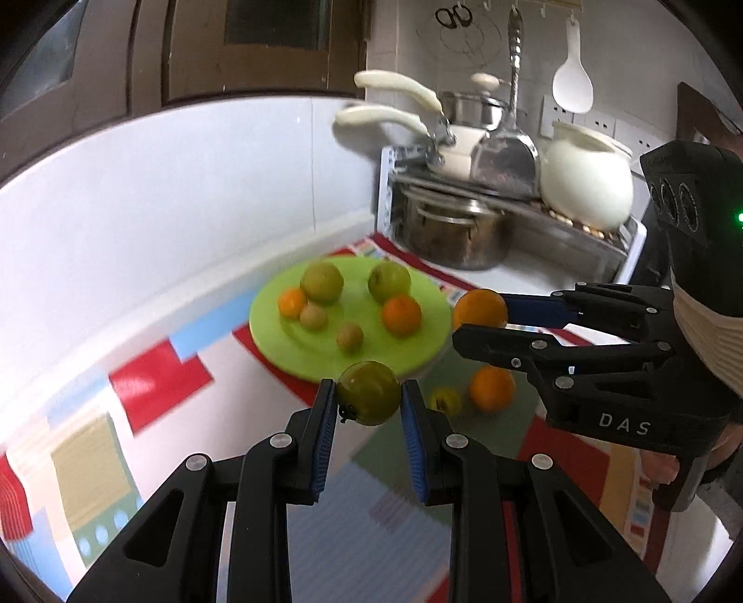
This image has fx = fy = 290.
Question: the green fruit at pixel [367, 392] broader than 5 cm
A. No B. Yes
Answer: A

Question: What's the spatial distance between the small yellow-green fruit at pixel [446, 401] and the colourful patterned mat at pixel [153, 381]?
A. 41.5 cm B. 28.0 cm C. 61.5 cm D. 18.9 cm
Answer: B

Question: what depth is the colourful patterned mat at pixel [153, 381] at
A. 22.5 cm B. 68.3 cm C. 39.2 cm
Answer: A

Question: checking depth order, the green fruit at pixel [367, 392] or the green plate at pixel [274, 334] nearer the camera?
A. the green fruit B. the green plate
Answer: A

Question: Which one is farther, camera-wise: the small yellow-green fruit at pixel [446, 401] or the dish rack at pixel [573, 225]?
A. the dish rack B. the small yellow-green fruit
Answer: A

